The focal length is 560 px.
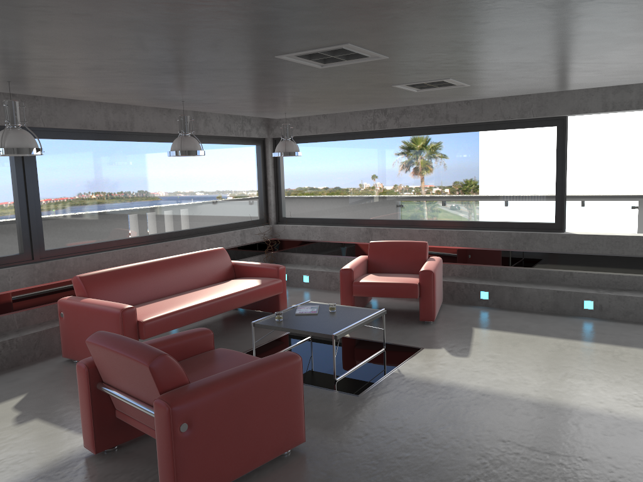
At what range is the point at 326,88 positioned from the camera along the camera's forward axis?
524 cm

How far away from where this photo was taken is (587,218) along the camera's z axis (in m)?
9.23

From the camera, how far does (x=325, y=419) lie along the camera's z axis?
167 inches

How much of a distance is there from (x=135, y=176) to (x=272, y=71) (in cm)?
382

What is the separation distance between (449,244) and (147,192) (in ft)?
14.1

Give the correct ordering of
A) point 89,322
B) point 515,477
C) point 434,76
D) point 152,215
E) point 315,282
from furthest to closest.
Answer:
point 315,282
point 152,215
point 89,322
point 434,76
point 515,477

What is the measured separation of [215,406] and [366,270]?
455 centimetres

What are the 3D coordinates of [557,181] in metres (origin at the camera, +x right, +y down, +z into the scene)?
(3.08, -0.78, 7.25)

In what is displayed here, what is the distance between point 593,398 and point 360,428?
1918 millimetres

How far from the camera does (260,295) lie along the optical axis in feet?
22.2

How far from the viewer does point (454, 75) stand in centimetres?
473

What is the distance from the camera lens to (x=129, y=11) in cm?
258

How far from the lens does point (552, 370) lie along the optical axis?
5.07m

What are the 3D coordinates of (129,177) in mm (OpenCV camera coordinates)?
(-2526, -828, 7309)

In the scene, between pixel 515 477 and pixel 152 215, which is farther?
pixel 152 215

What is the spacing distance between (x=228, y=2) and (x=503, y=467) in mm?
3093

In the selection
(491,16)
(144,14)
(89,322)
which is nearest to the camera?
(144,14)

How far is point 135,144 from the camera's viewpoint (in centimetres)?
737

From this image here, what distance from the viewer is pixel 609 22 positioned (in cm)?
310

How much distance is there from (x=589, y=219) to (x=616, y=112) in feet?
9.41

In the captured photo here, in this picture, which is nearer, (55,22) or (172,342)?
(55,22)

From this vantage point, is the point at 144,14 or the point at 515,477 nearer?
the point at 144,14

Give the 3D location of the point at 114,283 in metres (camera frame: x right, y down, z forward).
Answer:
(-2.24, 0.47, 6.02)
